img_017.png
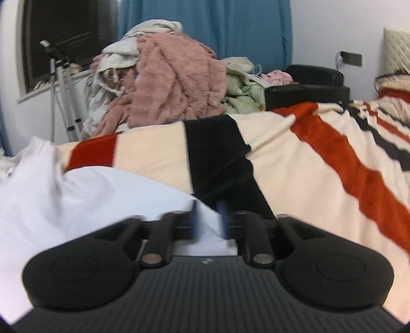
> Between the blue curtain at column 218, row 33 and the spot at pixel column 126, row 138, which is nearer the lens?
The closer one is the spot at pixel column 126, row 138.
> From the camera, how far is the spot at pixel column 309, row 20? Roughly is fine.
About 42 inches from the camera.
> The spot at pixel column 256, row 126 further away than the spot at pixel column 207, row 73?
No
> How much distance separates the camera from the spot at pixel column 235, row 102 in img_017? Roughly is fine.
Close to 36 inches.
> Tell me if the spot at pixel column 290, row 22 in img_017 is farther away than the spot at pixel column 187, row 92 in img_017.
Yes
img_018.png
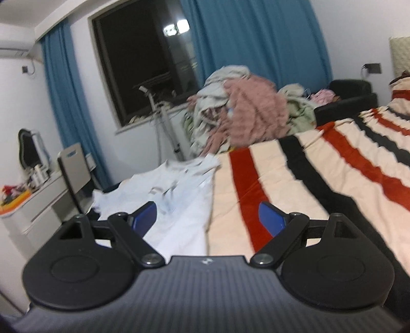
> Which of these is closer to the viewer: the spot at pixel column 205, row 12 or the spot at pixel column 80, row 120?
The nearer one is the spot at pixel column 205, row 12.
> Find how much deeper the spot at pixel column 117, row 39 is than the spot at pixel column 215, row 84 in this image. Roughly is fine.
Just about 9 inches.
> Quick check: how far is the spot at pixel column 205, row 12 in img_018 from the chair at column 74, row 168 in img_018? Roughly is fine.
Estimated: 70 inches.
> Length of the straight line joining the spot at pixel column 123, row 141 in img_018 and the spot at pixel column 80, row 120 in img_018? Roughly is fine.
22 inches
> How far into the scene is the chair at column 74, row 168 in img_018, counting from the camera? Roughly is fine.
Looks like 48 inches.
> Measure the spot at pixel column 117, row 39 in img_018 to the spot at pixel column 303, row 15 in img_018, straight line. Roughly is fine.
Around 79 inches, point to point.
